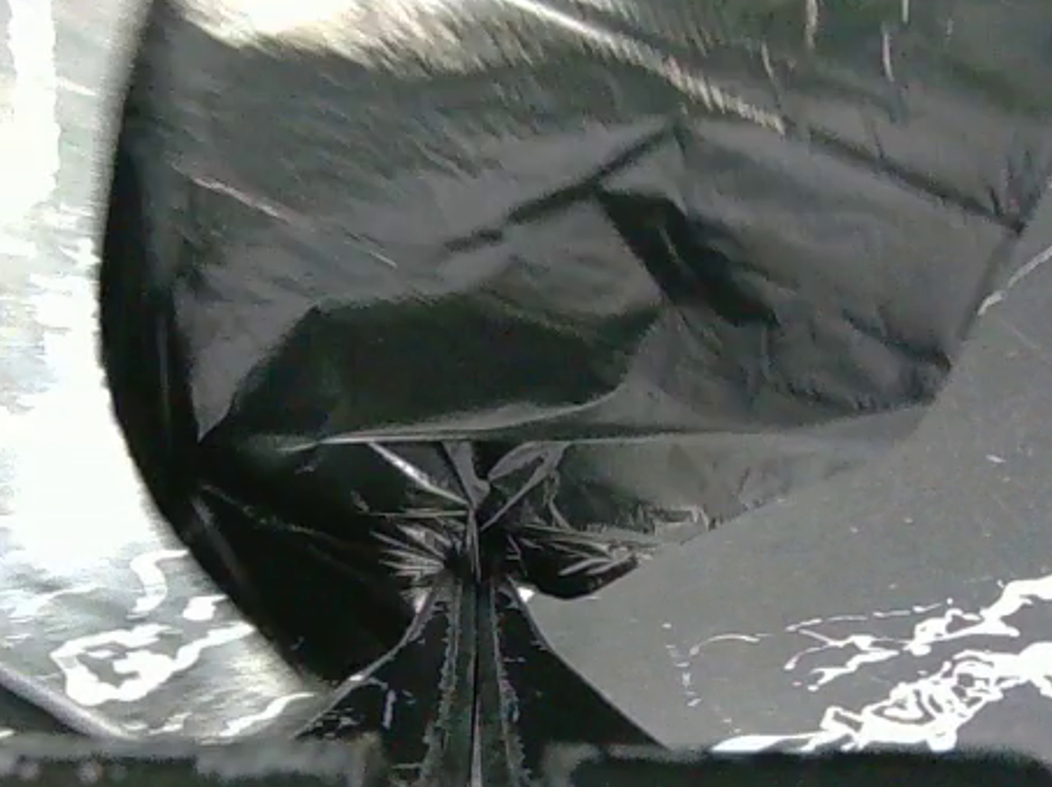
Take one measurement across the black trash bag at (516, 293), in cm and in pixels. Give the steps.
Real size ~ 14.3 cm
Endpoints: (103, 293), (985, 293)
Apparent size = 985 - 103 = 882 px
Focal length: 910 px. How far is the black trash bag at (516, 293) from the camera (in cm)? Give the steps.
Depth = focal length * real size / apparent size = 910 * 14.3 / 882 = 14.8 cm
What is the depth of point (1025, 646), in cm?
17.6
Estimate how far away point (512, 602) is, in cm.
12.5
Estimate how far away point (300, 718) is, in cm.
8.6
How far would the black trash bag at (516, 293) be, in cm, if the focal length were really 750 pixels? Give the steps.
Depth = focal length * real size / apparent size = 750 * 14.3 / 882 = 12.2 cm
